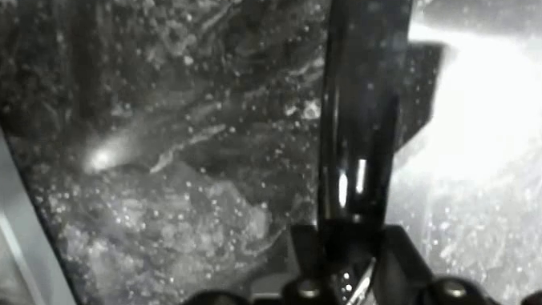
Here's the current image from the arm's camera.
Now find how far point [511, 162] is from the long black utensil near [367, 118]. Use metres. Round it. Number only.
0.07
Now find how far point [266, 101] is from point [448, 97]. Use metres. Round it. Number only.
0.06
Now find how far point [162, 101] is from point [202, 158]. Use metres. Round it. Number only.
0.02
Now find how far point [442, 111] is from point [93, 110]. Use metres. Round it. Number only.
0.11
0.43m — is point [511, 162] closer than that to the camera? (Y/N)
Y
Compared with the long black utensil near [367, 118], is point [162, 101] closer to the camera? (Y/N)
N
